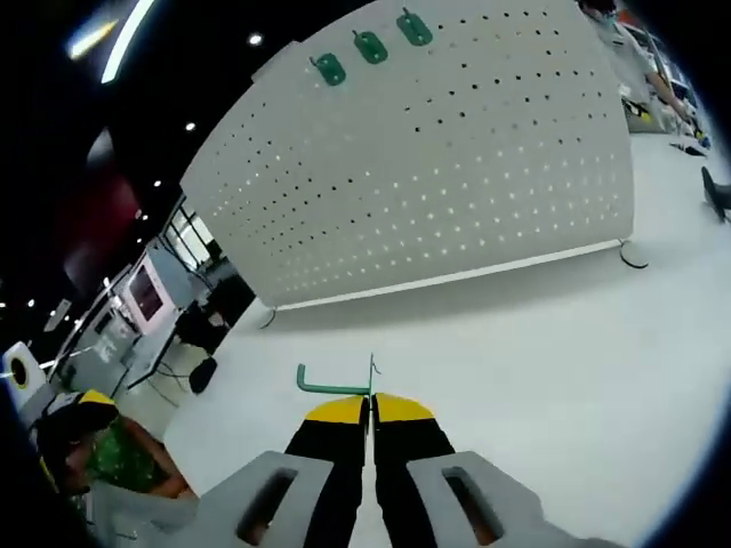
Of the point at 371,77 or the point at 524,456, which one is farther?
the point at 371,77

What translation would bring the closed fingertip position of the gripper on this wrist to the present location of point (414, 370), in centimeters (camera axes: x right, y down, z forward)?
(3.7, 4.0, 11.6)

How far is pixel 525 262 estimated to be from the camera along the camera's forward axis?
10.92 inches

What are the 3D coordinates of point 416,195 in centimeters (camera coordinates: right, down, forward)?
(5.6, -10.2, 26.9)

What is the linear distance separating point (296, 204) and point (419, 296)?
0.22 m

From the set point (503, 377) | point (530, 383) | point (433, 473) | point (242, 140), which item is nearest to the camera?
point (433, 473)

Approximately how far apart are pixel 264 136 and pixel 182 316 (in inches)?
25.12

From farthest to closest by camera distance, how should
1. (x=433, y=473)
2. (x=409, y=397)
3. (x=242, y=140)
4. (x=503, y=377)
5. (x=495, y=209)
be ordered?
(x=242, y=140) > (x=495, y=209) > (x=409, y=397) > (x=503, y=377) > (x=433, y=473)

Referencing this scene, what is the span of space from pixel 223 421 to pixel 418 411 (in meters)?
0.38

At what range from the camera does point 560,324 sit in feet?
0.61

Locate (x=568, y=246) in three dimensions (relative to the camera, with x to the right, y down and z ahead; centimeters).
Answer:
(26.2, -4.7, 23.5)

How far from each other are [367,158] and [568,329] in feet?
0.95

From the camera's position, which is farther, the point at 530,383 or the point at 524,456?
the point at 530,383

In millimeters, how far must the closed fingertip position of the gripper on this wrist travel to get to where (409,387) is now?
118

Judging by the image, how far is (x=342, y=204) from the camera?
0.31 metres

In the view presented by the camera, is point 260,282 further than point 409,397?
Yes

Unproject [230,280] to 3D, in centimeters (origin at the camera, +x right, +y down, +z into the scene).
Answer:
(-149.7, -1.9, 229.5)

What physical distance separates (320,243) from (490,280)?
0.824 feet

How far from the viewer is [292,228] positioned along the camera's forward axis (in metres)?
0.36

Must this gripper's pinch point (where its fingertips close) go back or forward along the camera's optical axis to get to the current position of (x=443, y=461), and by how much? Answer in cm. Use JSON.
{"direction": "back", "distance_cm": 7.5}

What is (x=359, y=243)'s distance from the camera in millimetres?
340

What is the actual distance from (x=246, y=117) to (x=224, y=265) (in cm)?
246.6

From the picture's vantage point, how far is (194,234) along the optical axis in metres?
4.38

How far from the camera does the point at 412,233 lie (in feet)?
1.00

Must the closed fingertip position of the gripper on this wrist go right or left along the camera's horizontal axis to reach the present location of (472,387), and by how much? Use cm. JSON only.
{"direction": "right", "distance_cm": 8.4}

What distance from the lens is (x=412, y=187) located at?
0.26 m

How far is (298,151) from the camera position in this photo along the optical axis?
10.57 inches
